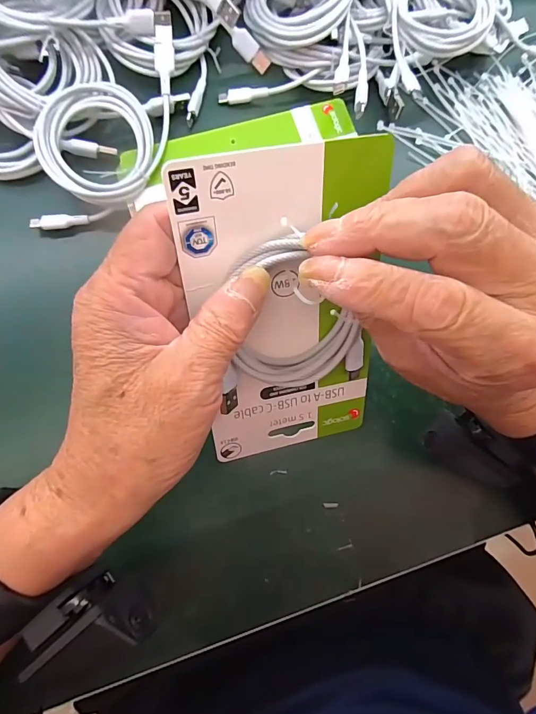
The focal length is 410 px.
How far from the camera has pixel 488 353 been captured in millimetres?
138

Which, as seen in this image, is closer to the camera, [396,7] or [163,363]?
[163,363]

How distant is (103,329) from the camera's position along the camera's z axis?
0.16 metres

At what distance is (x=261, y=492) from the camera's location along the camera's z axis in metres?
0.29

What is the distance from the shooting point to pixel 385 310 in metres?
0.14

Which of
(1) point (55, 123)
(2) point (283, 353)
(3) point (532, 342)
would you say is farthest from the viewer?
(1) point (55, 123)

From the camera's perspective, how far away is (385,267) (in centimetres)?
14.1

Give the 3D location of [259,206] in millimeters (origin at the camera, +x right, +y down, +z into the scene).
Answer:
(-4, -66, 178)

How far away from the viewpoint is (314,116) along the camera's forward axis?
0.32 meters

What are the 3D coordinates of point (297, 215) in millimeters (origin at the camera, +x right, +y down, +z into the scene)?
(14, -64, 186)

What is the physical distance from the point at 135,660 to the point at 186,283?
0.24 meters

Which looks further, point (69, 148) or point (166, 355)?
point (69, 148)

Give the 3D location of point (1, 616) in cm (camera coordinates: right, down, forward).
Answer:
(-11.2, 10.9, 17.2)

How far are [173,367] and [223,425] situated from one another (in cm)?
9.7

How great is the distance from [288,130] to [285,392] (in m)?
0.21

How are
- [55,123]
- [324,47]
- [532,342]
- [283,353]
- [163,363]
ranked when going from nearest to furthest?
[532,342], [163,363], [283,353], [55,123], [324,47]

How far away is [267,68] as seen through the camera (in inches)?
12.92

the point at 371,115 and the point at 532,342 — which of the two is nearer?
the point at 532,342

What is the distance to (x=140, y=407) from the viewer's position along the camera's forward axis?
0.16 meters

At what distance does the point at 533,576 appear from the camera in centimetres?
114.0

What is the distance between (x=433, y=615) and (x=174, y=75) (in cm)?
49.4

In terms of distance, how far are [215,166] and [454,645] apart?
16.67 inches
